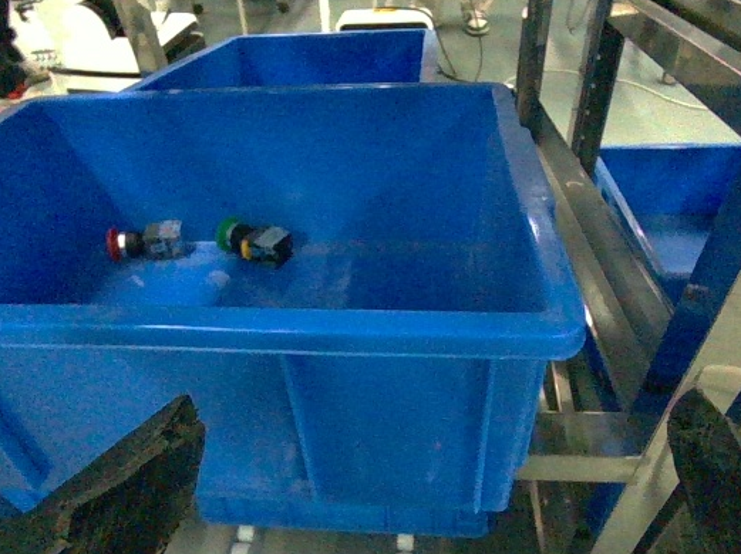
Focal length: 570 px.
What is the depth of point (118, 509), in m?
0.07
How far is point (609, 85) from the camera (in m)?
0.93
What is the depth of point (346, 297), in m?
0.56
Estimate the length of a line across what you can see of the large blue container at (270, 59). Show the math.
True size ≈ 35.4 cm
Edge pixels: (176, 63), (436, 54)
Size in pixels = √((436 - 176)² + (63 - 54)²) = 260 px
